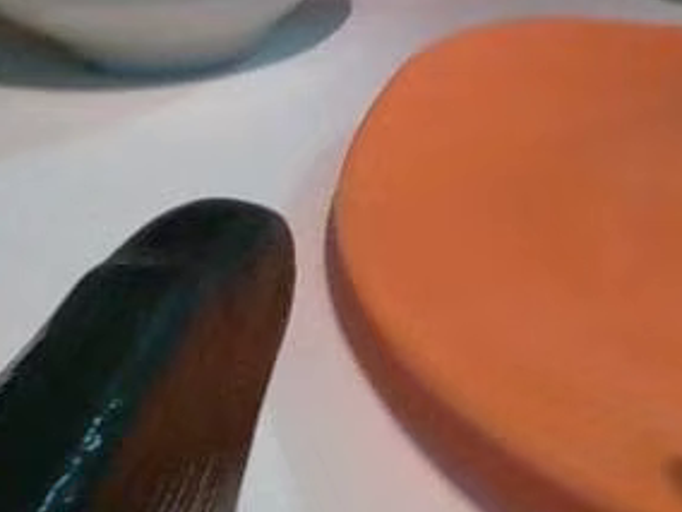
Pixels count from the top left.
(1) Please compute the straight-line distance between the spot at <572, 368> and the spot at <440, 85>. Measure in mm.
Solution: The direct distance between the spot at <572, 368> and the spot at <440, 85> works out to 134 mm.
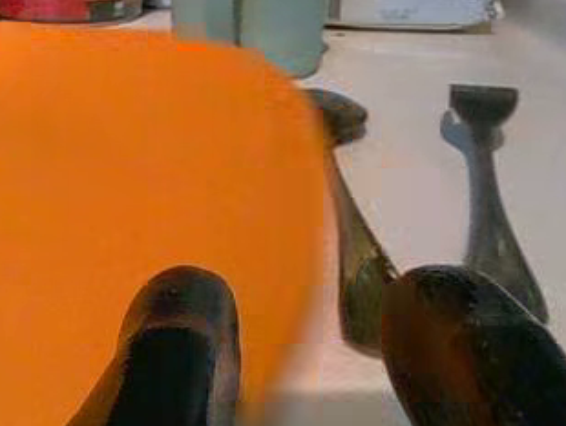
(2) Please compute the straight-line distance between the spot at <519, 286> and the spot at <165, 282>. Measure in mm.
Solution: The direct distance between the spot at <519, 286> and the spot at <165, 282> works out to 119 mm.
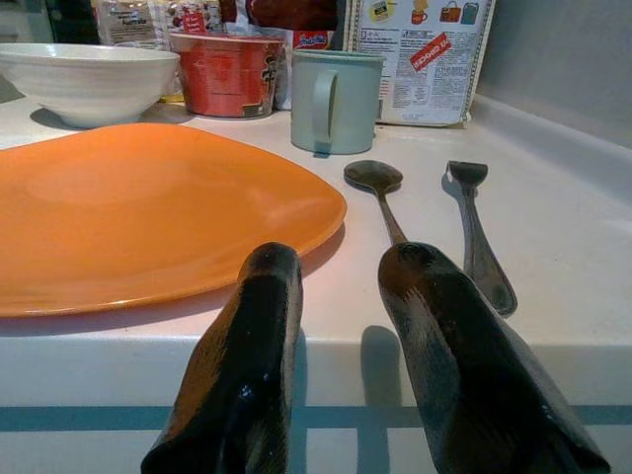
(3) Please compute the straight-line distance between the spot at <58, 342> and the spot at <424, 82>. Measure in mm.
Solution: The direct distance between the spot at <58, 342> and the spot at <424, 82> works out to 442 mm.
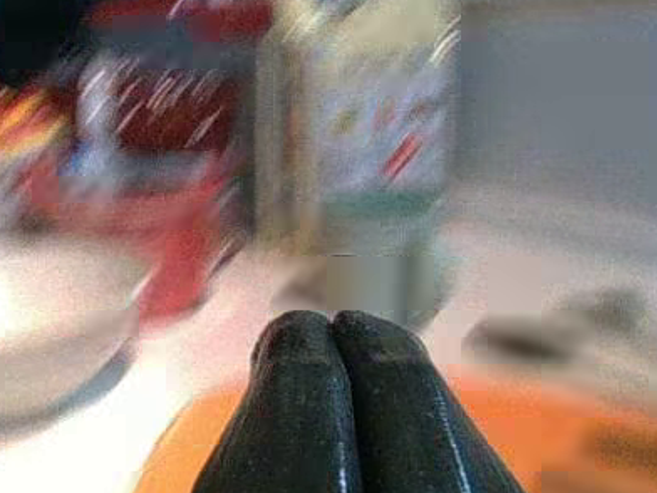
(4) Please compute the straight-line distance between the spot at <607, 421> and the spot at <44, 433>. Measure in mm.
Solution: The direct distance between the spot at <607, 421> and the spot at <44, 433> works out to 274 mm.
